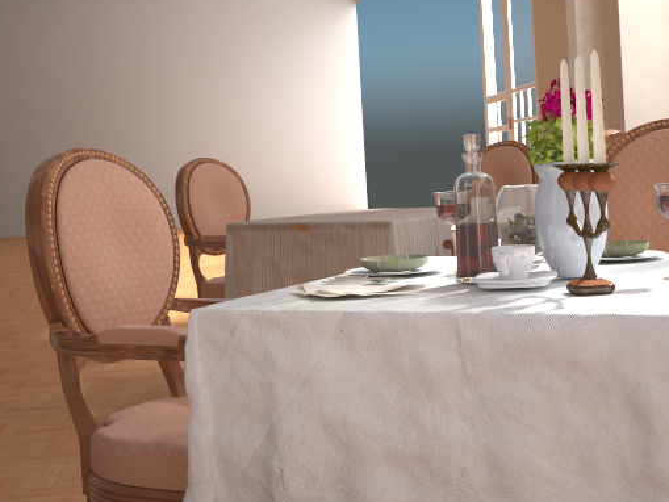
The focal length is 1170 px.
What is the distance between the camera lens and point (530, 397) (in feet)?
4.63

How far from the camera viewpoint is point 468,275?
1.74 m

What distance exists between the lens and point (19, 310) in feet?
26.2

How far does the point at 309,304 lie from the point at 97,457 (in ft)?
1.96

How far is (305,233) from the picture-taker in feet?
13.2

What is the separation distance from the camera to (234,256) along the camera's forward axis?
426 centimetres

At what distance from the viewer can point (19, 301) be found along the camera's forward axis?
8593 mm

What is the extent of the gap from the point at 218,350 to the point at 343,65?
1763 cm

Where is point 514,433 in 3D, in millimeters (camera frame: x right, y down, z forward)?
(218, 220, 1424)

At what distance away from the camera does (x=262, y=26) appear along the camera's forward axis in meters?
18.8

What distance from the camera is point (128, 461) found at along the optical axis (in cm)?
195

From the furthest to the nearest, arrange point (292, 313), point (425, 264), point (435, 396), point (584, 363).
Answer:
1. point (425, 264)
2. point (292, 313)
3. point (435, 396)
4. point (584, 363)

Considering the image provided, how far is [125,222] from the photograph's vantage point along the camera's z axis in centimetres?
226

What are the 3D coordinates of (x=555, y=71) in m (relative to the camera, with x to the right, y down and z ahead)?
(0.95, -0.77, 4.96)

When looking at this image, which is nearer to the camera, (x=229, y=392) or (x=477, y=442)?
(x=477, y=442)

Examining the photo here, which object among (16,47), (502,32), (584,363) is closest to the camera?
(584,363)

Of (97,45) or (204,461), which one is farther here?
(97,45)

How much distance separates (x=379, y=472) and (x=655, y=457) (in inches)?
14.2

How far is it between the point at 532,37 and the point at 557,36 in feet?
8.03

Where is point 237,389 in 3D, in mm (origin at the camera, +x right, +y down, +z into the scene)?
(-134, 191, 1625)

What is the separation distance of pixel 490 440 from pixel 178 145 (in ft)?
58.2

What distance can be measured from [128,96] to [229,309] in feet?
57.7

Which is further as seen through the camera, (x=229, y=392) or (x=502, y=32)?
(x=502, y=32)
